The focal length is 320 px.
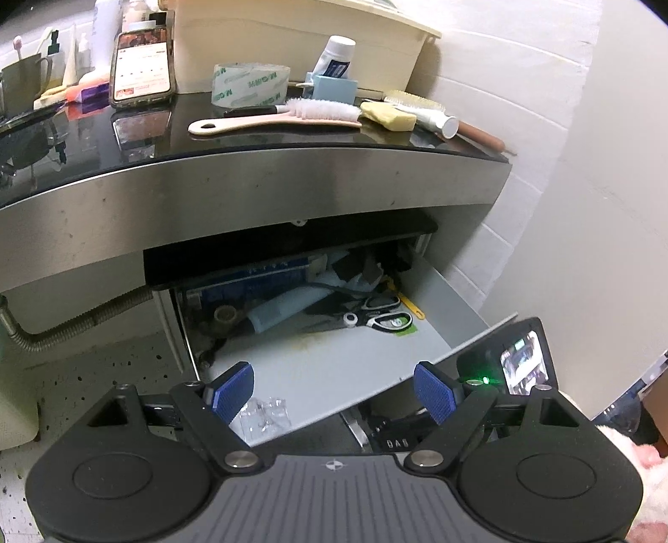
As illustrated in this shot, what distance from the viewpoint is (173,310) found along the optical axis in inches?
14.26

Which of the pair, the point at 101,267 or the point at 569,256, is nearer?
the point at 569,256

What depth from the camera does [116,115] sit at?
25.0cm

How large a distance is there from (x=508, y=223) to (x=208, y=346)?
0.466 metres

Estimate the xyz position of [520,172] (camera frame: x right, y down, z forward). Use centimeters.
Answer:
(26.4, -14.6, 39.0)

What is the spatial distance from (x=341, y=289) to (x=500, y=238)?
0.856 ft

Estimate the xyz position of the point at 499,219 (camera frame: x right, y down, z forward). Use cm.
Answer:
(25.2, -8.3, 44.2)

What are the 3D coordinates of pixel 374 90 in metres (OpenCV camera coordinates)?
(0.062, -0.290, 0.453)

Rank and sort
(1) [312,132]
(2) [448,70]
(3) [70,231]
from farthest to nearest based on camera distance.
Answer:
(2) [448,70], (1) [312,132], (3) [70,231]

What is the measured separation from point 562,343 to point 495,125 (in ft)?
1.087

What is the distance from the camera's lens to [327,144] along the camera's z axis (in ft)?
0.805

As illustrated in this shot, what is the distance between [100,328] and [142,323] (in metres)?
0.145

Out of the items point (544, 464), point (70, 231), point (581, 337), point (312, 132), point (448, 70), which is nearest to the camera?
point (544, 464)

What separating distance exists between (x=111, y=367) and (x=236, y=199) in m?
0.896

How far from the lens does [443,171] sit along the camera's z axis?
33.3 centimetres

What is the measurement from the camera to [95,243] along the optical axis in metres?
0.188

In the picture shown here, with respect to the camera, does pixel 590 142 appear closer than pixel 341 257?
Yes

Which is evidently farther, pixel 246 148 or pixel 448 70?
pixel 448 70

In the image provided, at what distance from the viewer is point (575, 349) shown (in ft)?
1.112

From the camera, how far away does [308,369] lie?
423 mm

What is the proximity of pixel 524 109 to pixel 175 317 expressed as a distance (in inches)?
21.47

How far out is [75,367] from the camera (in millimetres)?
743

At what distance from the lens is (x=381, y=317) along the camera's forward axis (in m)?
0.510
